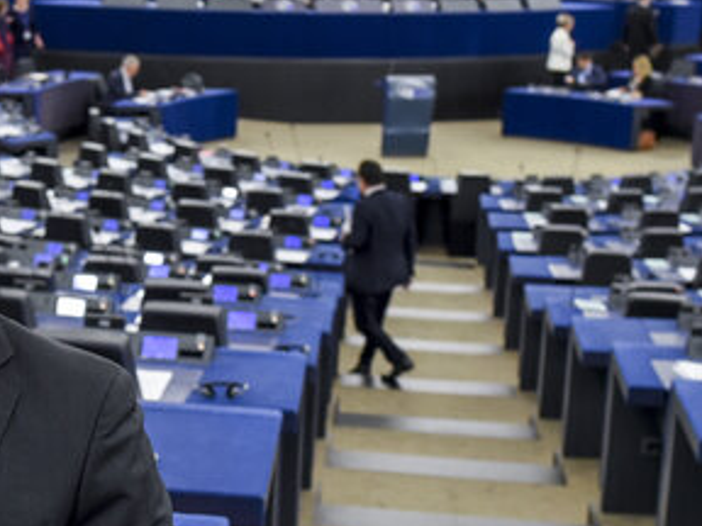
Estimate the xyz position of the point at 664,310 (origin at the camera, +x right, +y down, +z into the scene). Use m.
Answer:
(1.62, 0.26, 8.21)

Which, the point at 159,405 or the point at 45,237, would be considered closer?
the point at 159,405

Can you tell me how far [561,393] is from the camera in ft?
30.4

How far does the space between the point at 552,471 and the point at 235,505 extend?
15.4 feet

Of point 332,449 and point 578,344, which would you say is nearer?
point 578,344

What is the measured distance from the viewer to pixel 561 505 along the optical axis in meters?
7.44

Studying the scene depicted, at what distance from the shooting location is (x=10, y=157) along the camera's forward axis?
14.0 metres

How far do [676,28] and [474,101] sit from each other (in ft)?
12.6

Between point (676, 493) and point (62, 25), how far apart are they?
52.6 ft

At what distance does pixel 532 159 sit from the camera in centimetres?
1959

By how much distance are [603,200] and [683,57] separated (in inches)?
430

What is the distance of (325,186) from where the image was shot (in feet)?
46.3

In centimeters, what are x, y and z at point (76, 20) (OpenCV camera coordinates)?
(-363, -322, 2020)

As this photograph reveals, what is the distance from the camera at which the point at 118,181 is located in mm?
12227

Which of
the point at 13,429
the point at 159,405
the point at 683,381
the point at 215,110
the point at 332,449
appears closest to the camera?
the point at 13,429

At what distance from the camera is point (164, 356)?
5530 millimetres

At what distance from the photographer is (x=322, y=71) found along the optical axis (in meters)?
20.6

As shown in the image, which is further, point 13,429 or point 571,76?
point 571,76

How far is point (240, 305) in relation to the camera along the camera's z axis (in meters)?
7.82

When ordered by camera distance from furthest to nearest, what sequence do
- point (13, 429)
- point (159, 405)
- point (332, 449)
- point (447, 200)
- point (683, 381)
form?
point (447, 200), point (332, 449), point (683, 381), point (159, 405), point (13, 429)

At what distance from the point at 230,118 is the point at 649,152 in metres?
5.48

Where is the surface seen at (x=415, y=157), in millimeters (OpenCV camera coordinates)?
(770, -1286, 18966)

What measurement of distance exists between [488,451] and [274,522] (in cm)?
450
